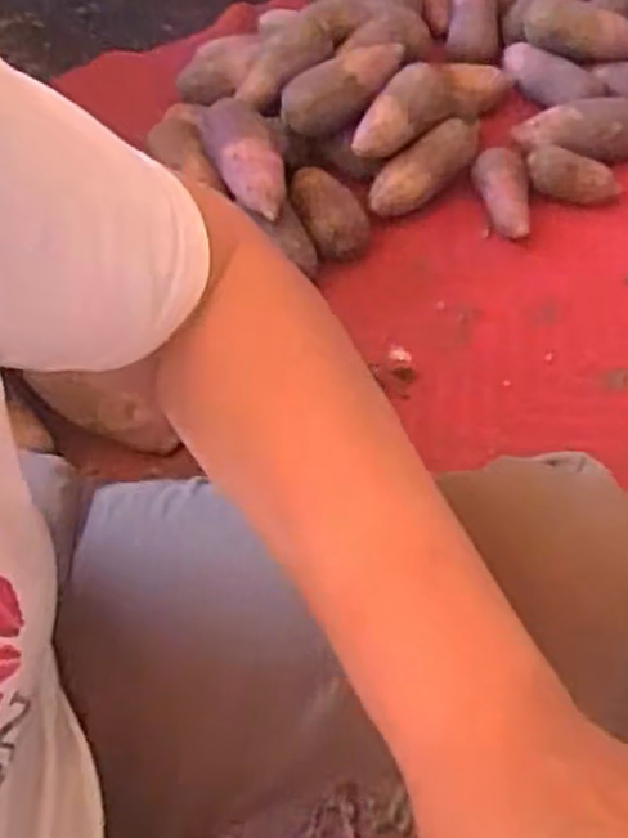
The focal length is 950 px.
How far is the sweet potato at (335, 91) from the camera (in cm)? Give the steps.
Edge pixels: (281, 121), (405, 52)
True size ~ 16.7 cm
Size in the image = sqrt((405 - 281)**2 + (121 - 52)**2) = 142 px
Distance = focal length * true size / size in the image = 950 * 16.7 / 142 = 111.7 cm
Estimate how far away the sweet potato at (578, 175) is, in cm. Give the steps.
Edge pixels: (525, 161), (620, 192)
True size ~ 12.3 cm
Size in the image = sqrt((620 - 525)**2 + (192 - 161)**2) = 100 px
Distance = focal length * true size / size in the image = 950 * 12.3 / 100 = 116.8 cm
